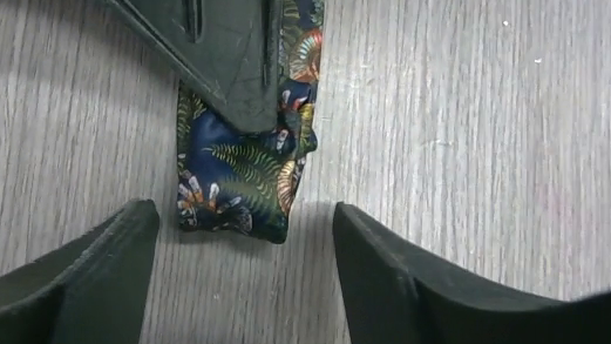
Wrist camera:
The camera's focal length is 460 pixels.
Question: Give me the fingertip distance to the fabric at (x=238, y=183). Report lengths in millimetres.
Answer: 12mm.

